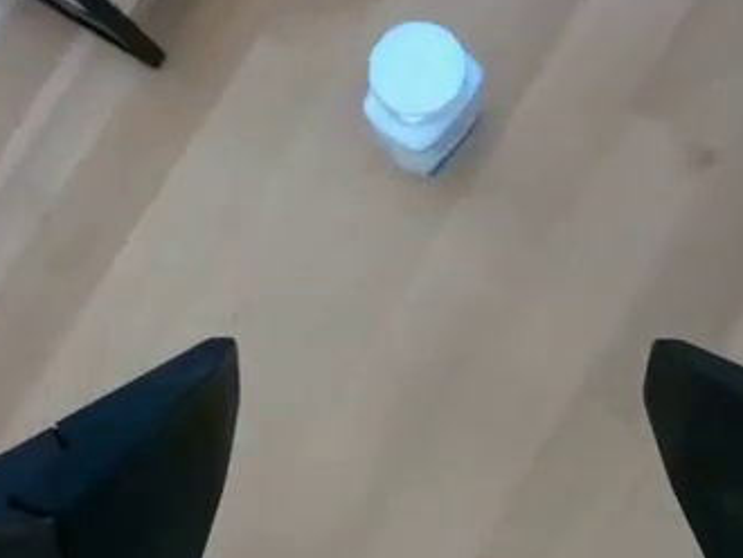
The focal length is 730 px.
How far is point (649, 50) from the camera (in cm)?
36.2
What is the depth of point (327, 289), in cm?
36.9
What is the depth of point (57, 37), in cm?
41.2
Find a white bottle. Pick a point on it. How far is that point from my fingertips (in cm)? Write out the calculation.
Where the fingertips would meet: pixel (440, 385), depth ≈ 11.0 cm
White bottle: pixel (424, 70), depth ≈ 29.0 cm
Forward = object depth − fingertip depth = 29.0 − 11.0 = 18.0 cm
Right of the fingertips ≈ 1.0 cm
Down from the fingertips ≈ -9.3 cm
Total distance = √(forward² + right² + down²) = √(18.0² + 1.0² + (-9.3)²) = 20.3 cm
